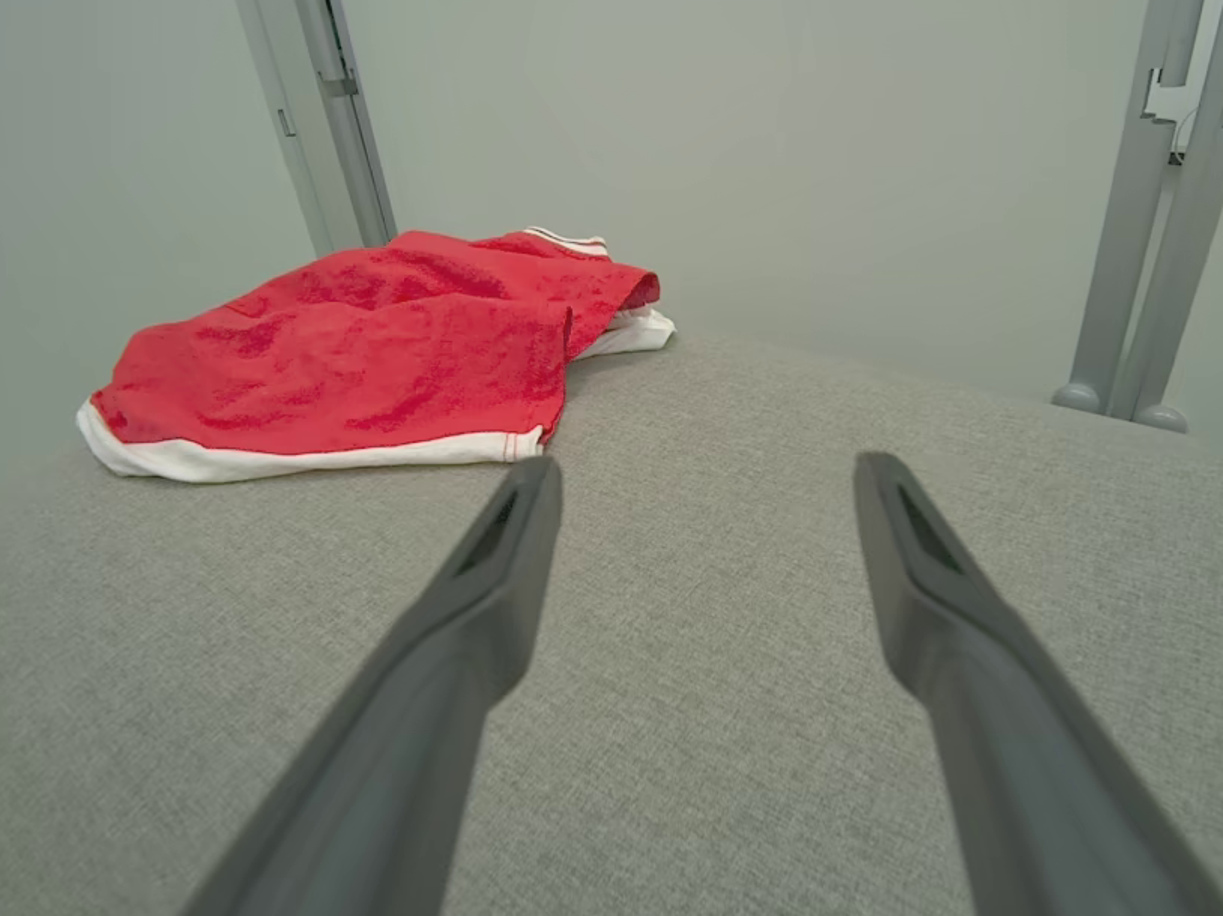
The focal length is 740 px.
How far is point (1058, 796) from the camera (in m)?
0.06
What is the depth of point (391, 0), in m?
0.95
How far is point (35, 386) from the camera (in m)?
0.85
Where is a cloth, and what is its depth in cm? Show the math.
Position in the image: (383, 361)
Endpoints: (114, 371), (671, 330)
Apparent span = sqrt((671 - 114)**2 + (371 - 330)**2) = 559 px
True span ~ 32.7 cm
Depth = focal length * true span / apparent span = 740 * 32.7 / 559 = 43.3 cm
